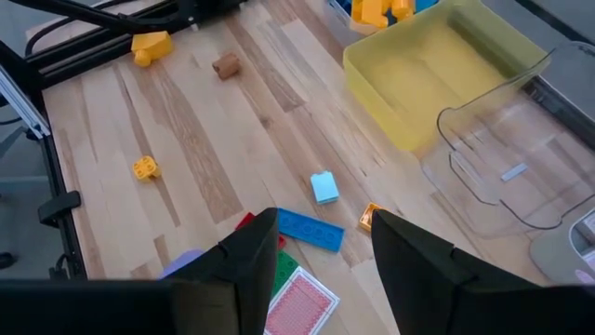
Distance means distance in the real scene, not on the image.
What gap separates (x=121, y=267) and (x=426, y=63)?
0.584m

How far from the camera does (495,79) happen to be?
507 millimetres

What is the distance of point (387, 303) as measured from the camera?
0.378 metres

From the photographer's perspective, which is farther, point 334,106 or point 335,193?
point 334,106

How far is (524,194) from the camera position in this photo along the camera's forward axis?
0.425 meters

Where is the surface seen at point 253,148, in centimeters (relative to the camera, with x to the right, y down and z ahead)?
(-7.1, -3.2, 48.3)

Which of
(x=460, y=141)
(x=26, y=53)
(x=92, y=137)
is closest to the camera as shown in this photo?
(x=460, y=141)

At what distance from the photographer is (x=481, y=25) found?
508 mm

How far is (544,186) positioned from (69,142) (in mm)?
750

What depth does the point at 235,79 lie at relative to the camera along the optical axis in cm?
54.5

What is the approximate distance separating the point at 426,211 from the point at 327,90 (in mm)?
254

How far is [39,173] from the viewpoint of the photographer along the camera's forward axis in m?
1.387

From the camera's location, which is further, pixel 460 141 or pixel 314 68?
pixel 314 68

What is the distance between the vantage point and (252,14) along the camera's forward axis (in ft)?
2.019

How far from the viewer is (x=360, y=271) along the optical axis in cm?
39.6

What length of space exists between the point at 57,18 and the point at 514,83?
885 mm

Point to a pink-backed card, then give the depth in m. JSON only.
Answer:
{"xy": [299, 304], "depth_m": 0.368}

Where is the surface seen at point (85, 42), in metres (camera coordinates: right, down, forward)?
(-0.416, -0.246, 0.583)
